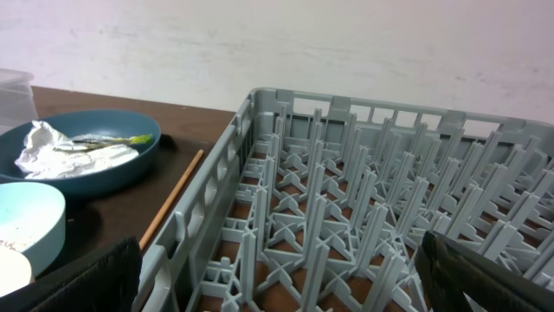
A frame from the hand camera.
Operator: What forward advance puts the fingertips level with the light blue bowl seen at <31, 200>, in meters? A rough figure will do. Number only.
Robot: 0.17
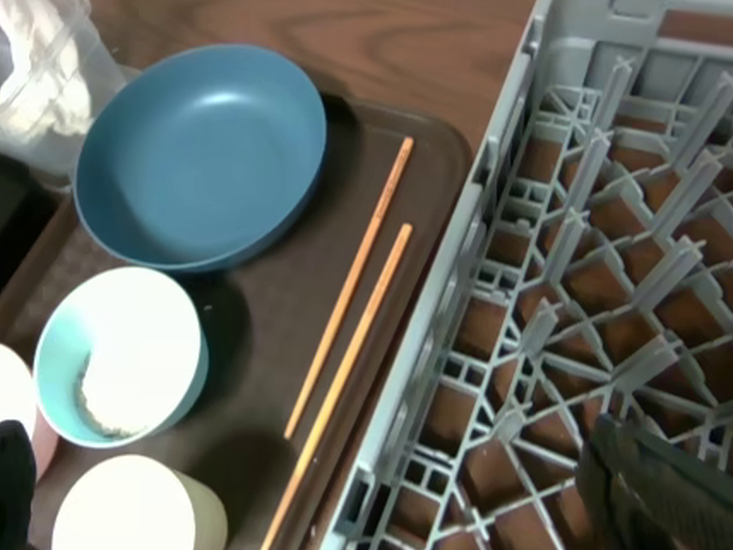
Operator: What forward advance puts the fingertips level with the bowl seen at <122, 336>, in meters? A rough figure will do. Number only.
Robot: 0.28
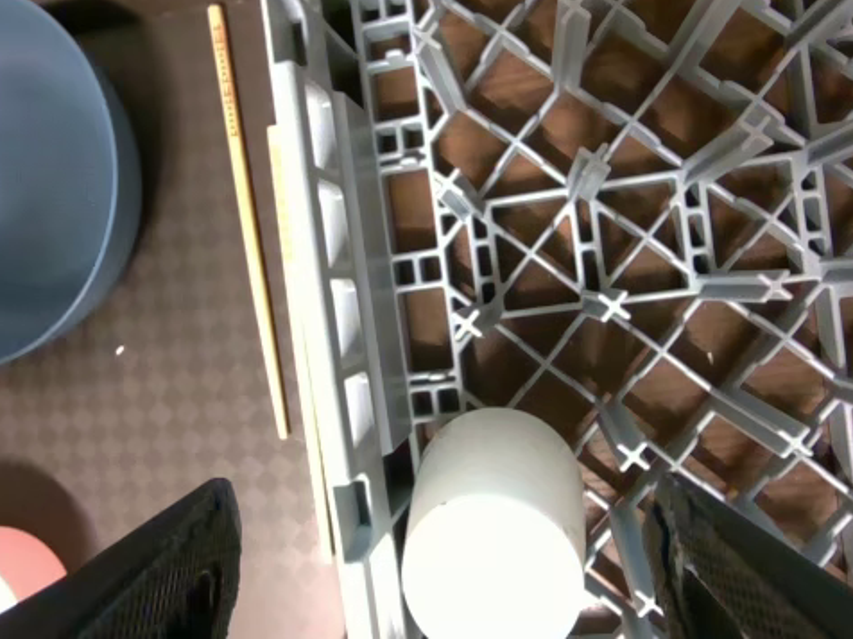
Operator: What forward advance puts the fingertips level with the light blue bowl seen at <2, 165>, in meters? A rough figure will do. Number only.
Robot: 0.28
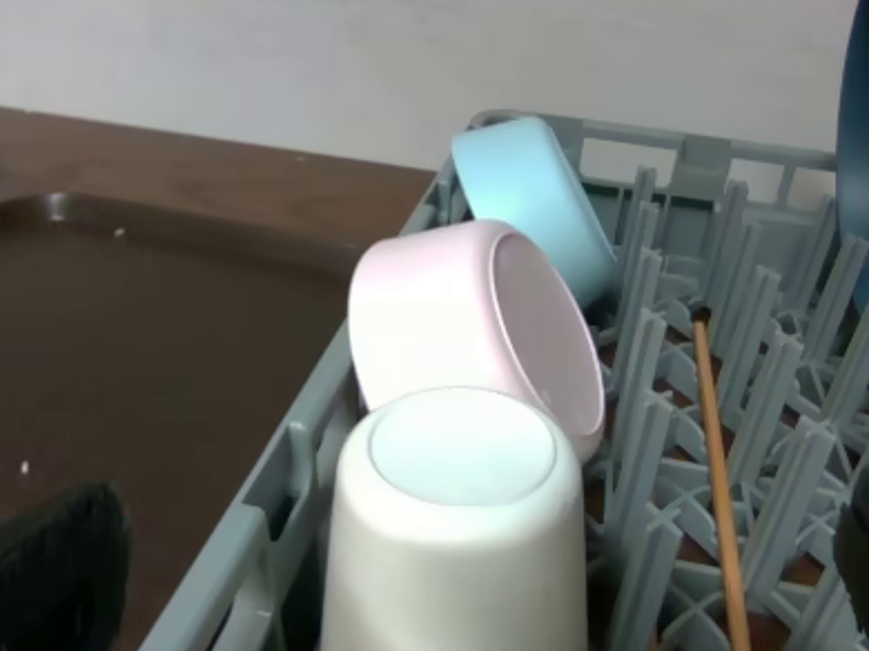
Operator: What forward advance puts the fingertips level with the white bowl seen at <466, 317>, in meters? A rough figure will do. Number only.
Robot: 0.14
